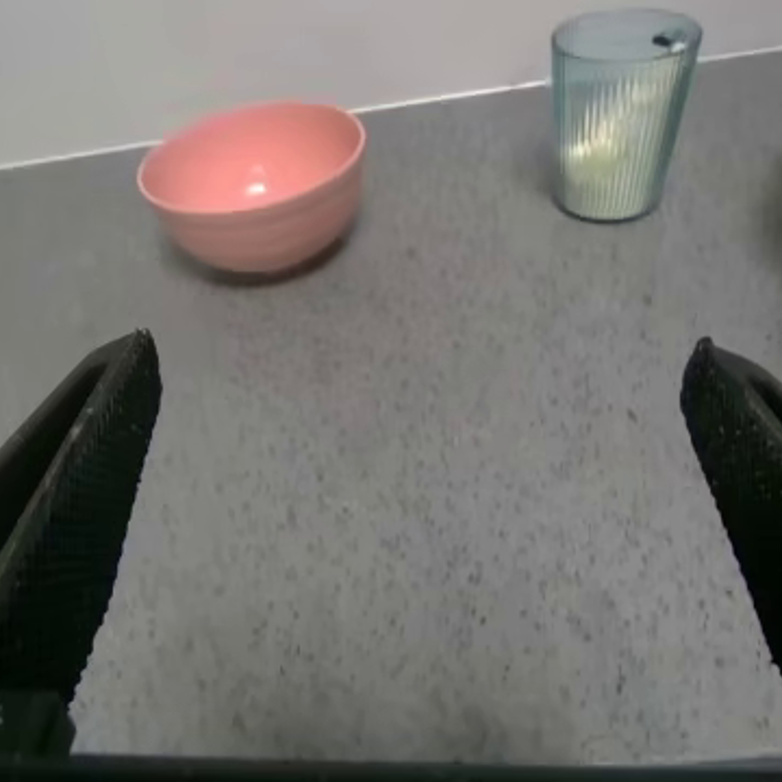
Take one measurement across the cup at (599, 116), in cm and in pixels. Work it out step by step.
Actual size ≈ 7.3 cm
Endpoints: (555, 116), (680, 116)
Apparent size = 680 − 555 = 125 px
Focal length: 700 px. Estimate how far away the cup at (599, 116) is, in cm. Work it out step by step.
Depth = focal length × actual size ÷ apparent size = 700 × 7.3 ÷ 125 = 40.9 cm
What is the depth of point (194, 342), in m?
0.436
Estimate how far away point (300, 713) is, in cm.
26.5
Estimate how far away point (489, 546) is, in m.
0.304
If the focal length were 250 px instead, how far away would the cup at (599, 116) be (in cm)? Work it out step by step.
Depth = focal length × actual size ÷ apparent size = 250 × 7.3 ÷ 125 = 14.6 cm
